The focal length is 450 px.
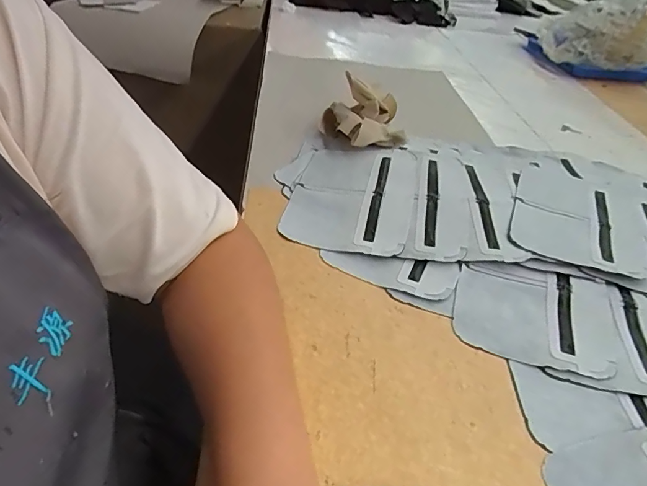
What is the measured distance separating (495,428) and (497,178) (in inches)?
13.29

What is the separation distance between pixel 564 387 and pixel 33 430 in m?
0.345

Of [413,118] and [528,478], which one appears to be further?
[413,118]

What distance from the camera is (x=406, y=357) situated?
34.8 centimetres

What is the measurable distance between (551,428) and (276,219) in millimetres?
303

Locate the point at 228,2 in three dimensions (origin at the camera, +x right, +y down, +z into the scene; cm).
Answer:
(-26.0, -66.0, 122.5)

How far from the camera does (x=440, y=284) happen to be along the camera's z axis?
1.340 ft

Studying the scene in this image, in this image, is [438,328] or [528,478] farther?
[438,328]

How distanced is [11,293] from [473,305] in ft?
1.125

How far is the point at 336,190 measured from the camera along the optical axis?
503 mm

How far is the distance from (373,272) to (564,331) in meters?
0.170

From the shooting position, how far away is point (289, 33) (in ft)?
3.735

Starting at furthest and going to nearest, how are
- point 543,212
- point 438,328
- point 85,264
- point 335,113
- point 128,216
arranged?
point 335,113 > point 543,212 > point 438,328 > point 128,216 > point 85,264

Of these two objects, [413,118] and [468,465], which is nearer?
[468,465]

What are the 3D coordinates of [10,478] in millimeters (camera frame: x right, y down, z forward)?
(-115, 86, 163)

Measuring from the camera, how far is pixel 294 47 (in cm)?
113.0

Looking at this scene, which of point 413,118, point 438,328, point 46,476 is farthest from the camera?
point 413,118

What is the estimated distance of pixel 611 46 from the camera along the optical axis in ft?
2.754

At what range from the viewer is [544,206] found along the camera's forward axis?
19.52 inches

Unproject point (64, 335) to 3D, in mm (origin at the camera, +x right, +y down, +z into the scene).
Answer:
(-110, 39, 189)

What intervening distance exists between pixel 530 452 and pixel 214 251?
254mm

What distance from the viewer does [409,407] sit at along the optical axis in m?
0.318

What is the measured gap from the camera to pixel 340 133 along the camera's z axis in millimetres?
616
